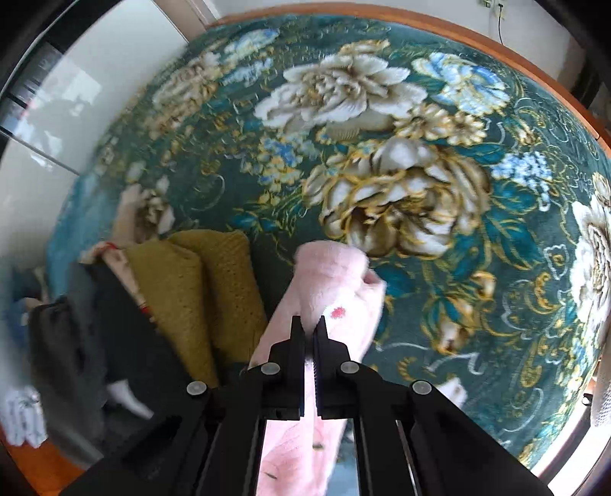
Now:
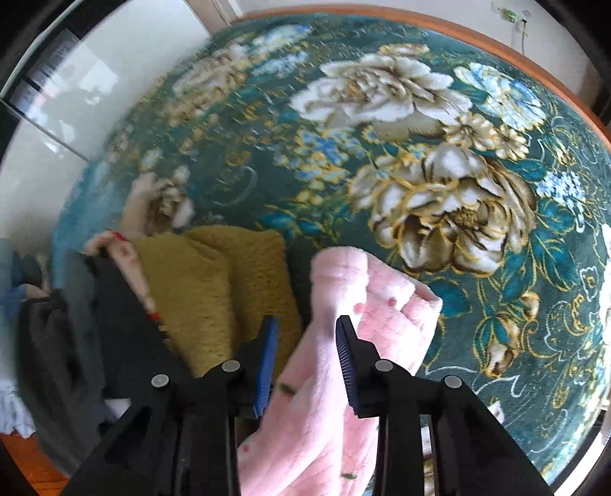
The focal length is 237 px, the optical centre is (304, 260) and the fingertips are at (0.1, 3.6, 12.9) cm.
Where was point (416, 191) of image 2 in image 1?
[363, 185]
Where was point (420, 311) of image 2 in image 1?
[366, 293]
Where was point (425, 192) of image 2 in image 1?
[371, 185]
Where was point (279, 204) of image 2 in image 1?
[245, 207]
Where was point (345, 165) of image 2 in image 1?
[300, 167]
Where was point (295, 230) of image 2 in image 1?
[258, 228]
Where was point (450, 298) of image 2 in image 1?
[396, 281]
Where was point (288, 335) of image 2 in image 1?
[253, 318]
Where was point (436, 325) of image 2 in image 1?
[383, 305]
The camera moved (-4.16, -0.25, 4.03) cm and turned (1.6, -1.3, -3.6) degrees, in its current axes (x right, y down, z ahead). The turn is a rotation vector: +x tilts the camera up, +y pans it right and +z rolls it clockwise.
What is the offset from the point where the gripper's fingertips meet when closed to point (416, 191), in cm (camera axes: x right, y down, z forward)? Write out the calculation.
Match in image 1: (363, 185)
Lens distortion: too large to triangulate
Depth by eye ≈ 23.7 cm
Right of the camera ≈ 12.7 cm
Down from the camera ≈ -7.8 cm
Offset = (right, down, depth) − fingertips = (12.7, -7.8, 23.7) − (0.1, 3.6, 12.9) = (12.6, -11.4, 10.8) cm
Is that point where the fingertips would close? no
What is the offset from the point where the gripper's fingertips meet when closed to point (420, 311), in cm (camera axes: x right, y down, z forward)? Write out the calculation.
Match in image 1: (366, 293)
Lens distortion: too large to triangulate
Depth by eye ≈ 17.7 cm
Right of the camera ≈ 9.7 cm
Down from the camera ≈ 4.2 cm
Offset = (right, down, depth) − fingertips = (9.7, 4.2, 17.7) − (0.1, 3.6, 12.9) = (9.6, 0.6, 4.8) cm
Is that point where the fingertips would close? no
